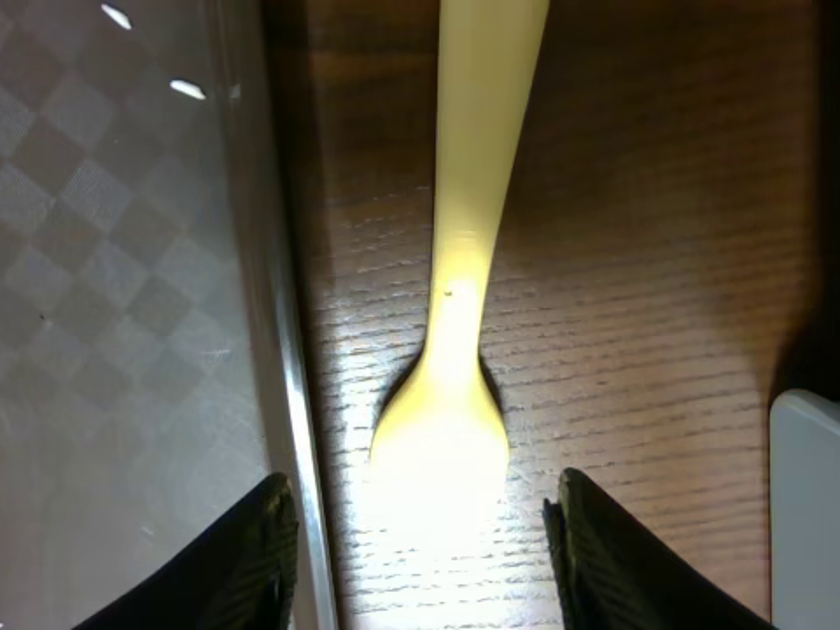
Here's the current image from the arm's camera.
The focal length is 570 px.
[INFO] sideways move to the pale yellow spoon: Right by 7 mm
[INFO] end effector to the pale yellow spoon axial: 45 mm
